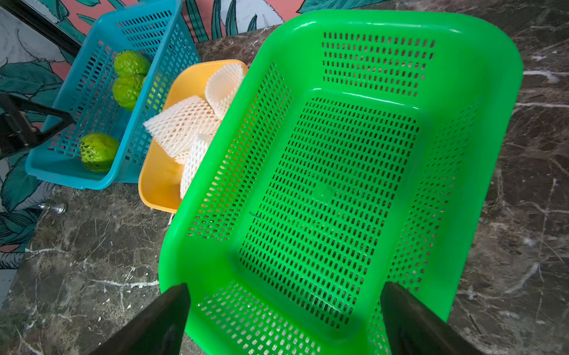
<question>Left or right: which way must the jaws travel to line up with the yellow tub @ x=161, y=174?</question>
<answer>left</answer>
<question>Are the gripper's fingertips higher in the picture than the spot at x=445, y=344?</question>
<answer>yes</answer>
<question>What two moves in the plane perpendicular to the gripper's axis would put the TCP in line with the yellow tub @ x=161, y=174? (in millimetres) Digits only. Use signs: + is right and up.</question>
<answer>-214, -57</answer>
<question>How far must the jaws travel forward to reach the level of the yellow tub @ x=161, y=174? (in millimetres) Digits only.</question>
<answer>255</answer>
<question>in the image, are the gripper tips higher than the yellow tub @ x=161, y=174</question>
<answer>no</answer>
